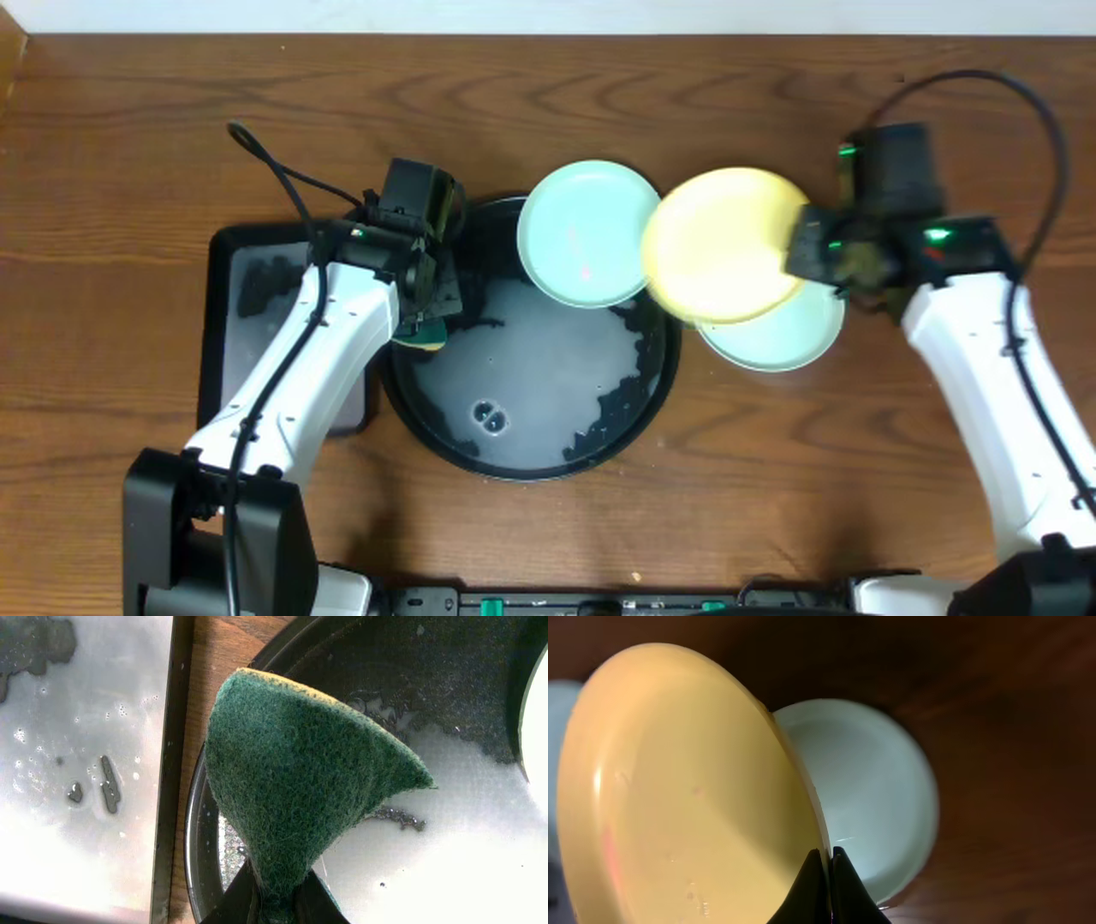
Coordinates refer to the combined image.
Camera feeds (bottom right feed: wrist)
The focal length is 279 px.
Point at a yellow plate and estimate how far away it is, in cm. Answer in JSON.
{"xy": [685, 795], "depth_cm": 12.5}
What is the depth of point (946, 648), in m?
0.241
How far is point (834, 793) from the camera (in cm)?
25.0
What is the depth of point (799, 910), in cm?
5.8
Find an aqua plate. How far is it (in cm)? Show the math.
Pixel: (869, 787)
Endpoints: (833, 699), (912, 878)
Size in the image = sqrt((912 - 833)^2 + (878 - 699)^2) = 196 px
Actual size: about 17.1 cm
Depth = focal length * actual size / size in the image = 279 * 17.1 / 196 = 24.3 cm
